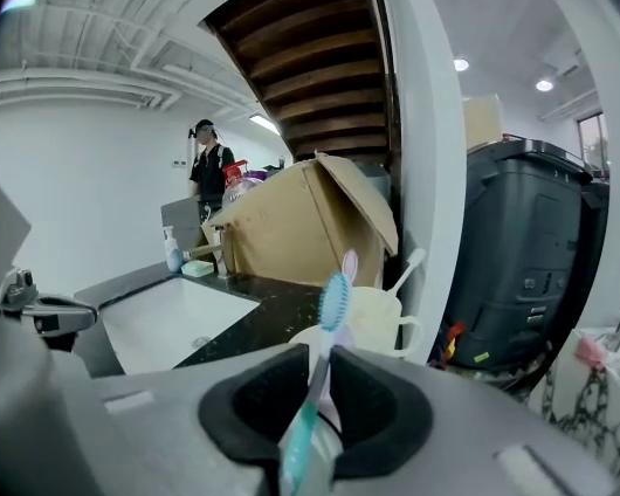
From the camera's viewpoint, the closer of pixel 191,286 and pixel 174,149 is pixel 191,286.
From the camera's viewpoint, the closer of pixel 434,357 and pixel 379,290 is pixel 379,290.
From the camera's viewpoint, the closer of pixel 438,121 and pixel 317,123 is pixel 438,121.
